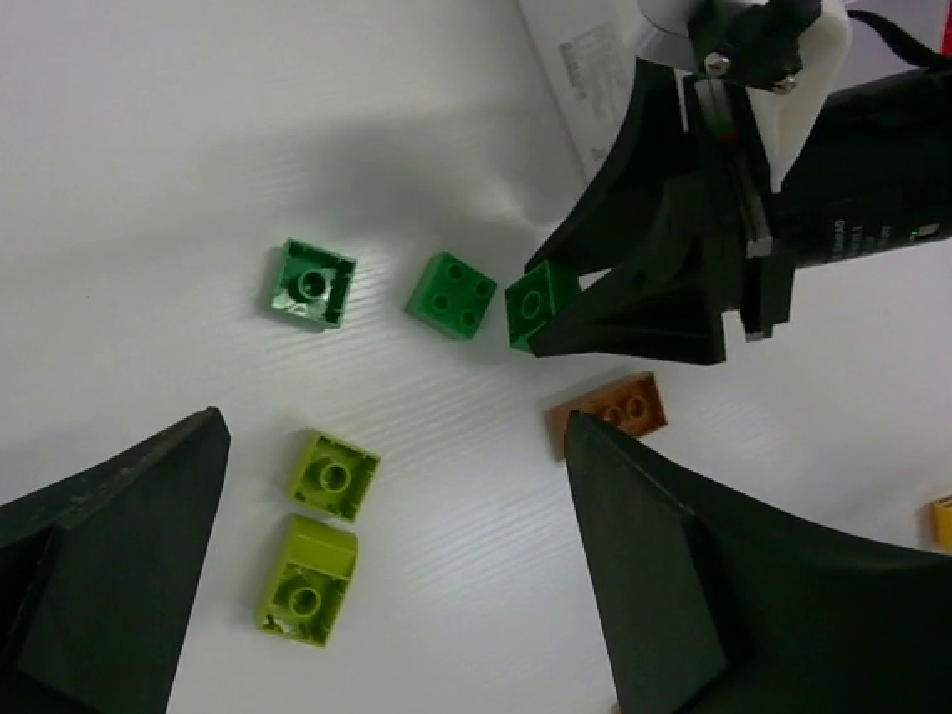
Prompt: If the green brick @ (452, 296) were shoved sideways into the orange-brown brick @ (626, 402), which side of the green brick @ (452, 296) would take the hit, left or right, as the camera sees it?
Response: Right

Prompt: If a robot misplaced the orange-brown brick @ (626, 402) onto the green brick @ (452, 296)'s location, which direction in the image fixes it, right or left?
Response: Right

